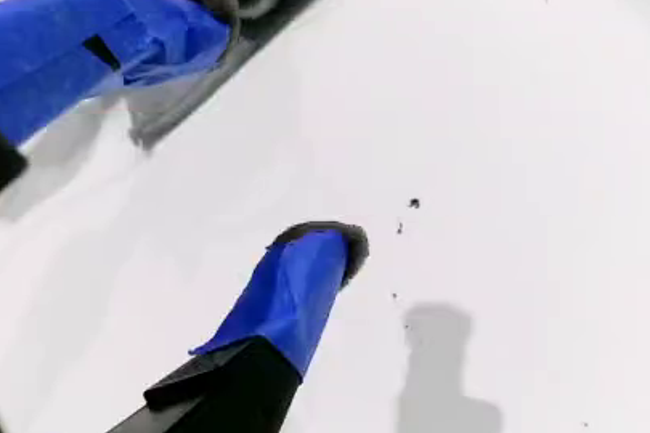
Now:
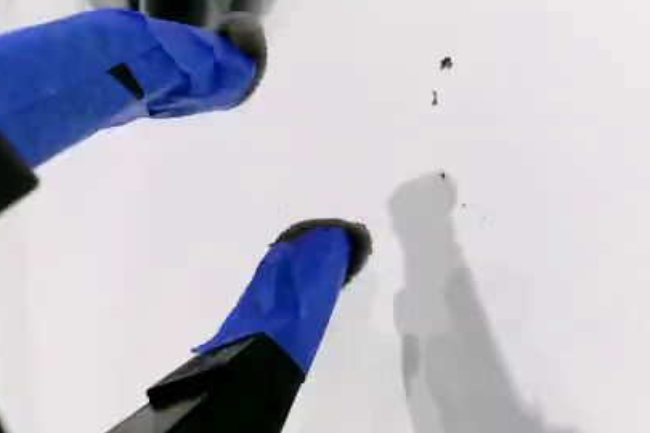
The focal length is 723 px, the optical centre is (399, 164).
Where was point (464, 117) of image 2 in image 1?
[421, 251]
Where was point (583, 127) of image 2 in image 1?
[512, 287]
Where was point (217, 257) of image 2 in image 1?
[174, 308]
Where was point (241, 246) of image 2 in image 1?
[200, 304]
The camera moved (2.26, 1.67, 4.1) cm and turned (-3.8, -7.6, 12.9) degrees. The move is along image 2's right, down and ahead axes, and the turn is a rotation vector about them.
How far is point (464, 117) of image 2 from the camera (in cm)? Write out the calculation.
Match in image 1: (421, 251)
Lens distortion: small
Corrected for the turn = (421, 251) rotated by (3.8, 7.6, -12.9) degrees = (531, 186)
Disparity in y = 186 − 117 = 69 px
Pixels from centre = 186 − 164 = 22 px
Depth = (focal length × move down − pixels from centre × move ahead) ÷ disparity = (723 × 1.67 − 22 × 4.1) ÷ 69 = (1207.41 − 90.2) ÷ 69 = 1117.21 ÷ 69 = 16.2 cm
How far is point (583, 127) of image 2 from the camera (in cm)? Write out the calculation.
Match in image 1: (512, 287)
Lens distortion: small
Corrected for the turn = (512, 287) rotated by (3.8, 7.6, -12.9) degrees = (631, 202)
Disparity in y = 202 − 127 = 75 px
Pixels from centre = 202 − 164 = 38 px
Depth = (focal length × move down − pixels from centre × move ahead) ÷ disparity = (723 × 1.67 − 38 × 4.1) ÷ 75 = (1207.41 − 155.8) ÷ 75 = 1051.61 ÷ 75 = 14.0 cm
